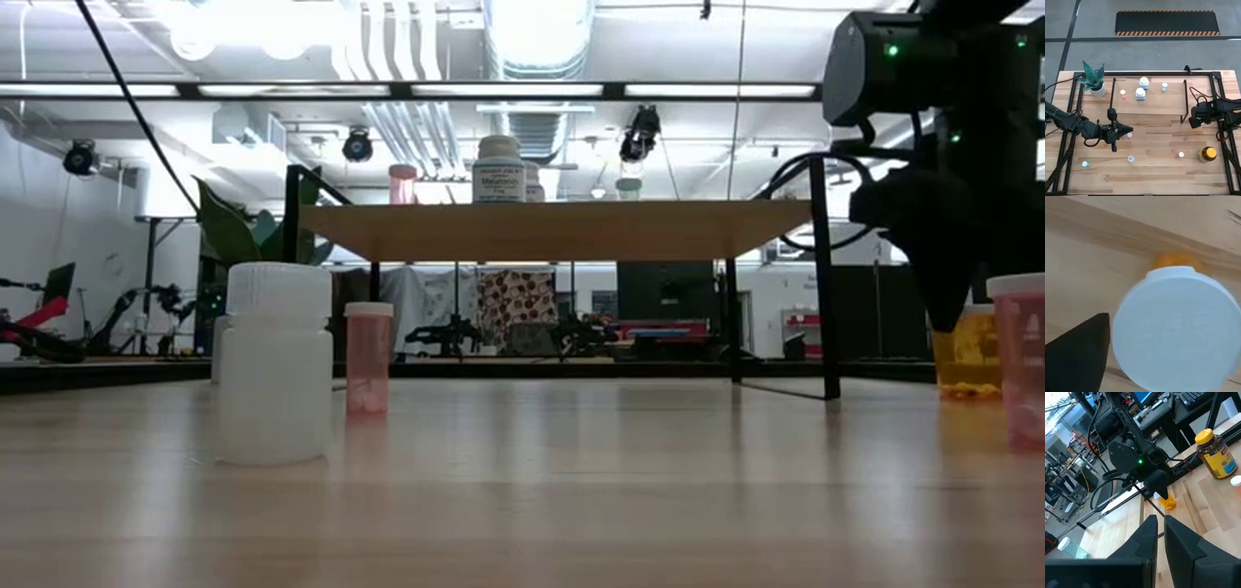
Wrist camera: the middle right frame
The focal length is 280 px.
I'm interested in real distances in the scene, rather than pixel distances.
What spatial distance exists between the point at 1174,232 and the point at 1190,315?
70mm

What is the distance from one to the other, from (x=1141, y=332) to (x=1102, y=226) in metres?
0.080

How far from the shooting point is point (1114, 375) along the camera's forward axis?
0.569 feet

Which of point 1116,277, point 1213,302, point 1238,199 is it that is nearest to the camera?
point 1213,302

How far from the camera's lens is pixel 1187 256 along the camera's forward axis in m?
0.145

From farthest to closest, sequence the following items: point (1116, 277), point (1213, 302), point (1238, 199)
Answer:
point (1116, 277)
point (1238, 199)
point (1213, 302)

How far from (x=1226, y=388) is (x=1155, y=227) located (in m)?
0.102

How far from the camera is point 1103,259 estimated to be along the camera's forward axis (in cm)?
15.5

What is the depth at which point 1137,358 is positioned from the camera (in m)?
0.093

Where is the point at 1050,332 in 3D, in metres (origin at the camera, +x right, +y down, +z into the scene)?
(-0.055, 0.023, 0.173)

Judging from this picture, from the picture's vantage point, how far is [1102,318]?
10.1cm

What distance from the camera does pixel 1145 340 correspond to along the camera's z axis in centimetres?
9.1

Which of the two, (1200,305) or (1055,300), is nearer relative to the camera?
(1200,305)

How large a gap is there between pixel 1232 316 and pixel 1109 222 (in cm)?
9.0

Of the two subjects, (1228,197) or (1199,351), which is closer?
(1199,351)

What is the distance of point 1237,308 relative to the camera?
0.086 metres

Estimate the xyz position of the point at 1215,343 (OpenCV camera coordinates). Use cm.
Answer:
(2.4, 1.6, 8.8)

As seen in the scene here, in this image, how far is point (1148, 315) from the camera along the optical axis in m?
0.089

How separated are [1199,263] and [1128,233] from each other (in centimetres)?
4.1

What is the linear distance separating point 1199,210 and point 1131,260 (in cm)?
4.5

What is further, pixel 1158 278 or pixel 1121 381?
pixel 1121 381

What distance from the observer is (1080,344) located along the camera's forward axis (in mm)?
80

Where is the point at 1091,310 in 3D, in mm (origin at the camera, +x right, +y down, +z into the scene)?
(-30, 9, 165)
